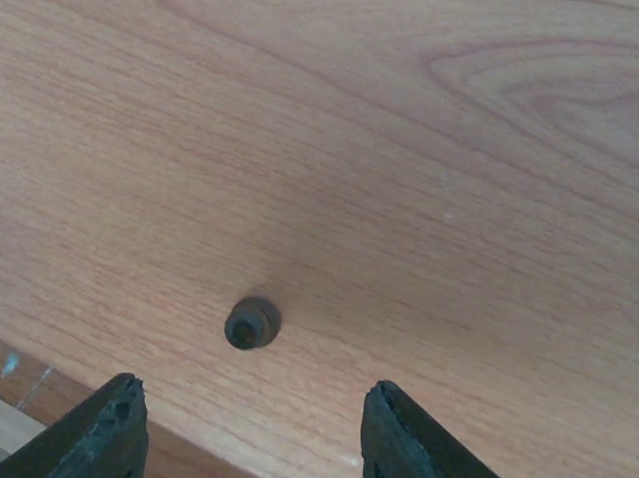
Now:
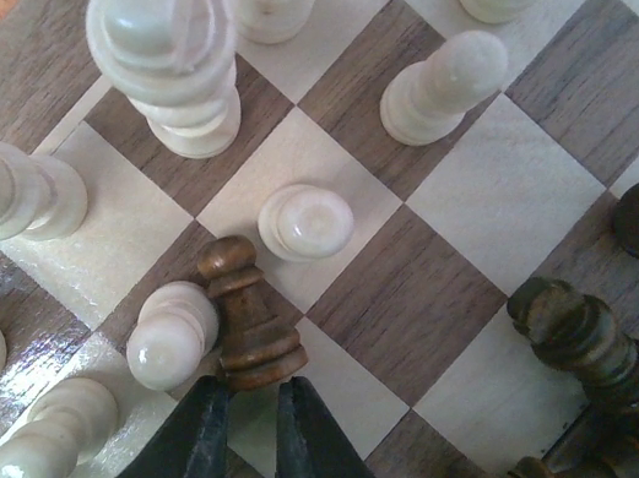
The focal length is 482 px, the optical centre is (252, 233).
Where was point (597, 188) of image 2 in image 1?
out of view
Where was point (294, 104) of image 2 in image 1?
out of view
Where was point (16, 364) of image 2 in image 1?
out of view
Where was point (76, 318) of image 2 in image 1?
out of view
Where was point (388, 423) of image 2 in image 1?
out of view
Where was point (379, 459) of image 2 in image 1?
out of view
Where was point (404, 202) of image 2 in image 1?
out of view
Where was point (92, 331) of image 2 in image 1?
out of view
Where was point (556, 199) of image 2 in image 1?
out of view
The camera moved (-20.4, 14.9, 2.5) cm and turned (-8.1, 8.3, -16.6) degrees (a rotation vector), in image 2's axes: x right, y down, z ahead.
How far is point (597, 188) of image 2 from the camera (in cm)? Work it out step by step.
In image 1: out of view, so can't triangulate
Depth: about 9.9 cm
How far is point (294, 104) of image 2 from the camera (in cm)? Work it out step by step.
In image 1: out of view, so can't triangulate
Depth: about 9.7 cm
